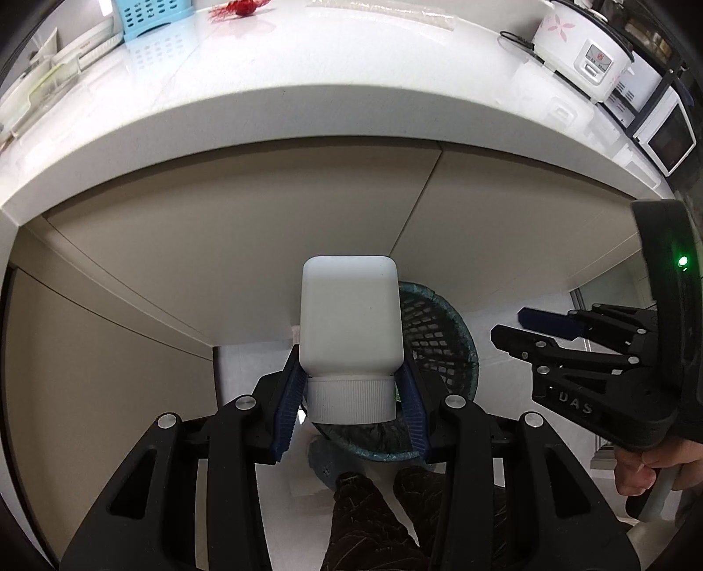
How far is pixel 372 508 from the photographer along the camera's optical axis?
507 millimetres

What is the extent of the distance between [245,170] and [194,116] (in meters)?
0.071

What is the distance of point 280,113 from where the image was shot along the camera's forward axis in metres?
0.126

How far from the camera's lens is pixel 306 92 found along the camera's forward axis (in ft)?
0.381

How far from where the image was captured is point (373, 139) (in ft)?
0.599

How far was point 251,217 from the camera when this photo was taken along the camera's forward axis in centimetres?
23.6

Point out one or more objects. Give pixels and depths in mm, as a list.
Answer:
- tabletop [264,114]: 124 mm
- white bottle [352,316]: 101 mm

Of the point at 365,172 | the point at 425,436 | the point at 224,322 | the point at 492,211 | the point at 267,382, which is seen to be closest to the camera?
the point at 425,436

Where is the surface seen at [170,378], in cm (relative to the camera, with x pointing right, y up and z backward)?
(-37.7, -19.0, -46.0)

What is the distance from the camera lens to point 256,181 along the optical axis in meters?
0.194

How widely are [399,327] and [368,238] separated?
22.3 cm

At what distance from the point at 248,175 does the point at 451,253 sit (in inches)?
12.32

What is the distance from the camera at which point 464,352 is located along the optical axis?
0.420 m

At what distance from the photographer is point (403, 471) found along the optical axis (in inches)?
28.88

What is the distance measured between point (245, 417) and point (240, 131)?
5.81 inches

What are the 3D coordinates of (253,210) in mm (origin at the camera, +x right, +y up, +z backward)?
(-86, 71, -227)

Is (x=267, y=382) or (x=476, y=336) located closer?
(x=267, y=382)

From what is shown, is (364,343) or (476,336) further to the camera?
(476,336)
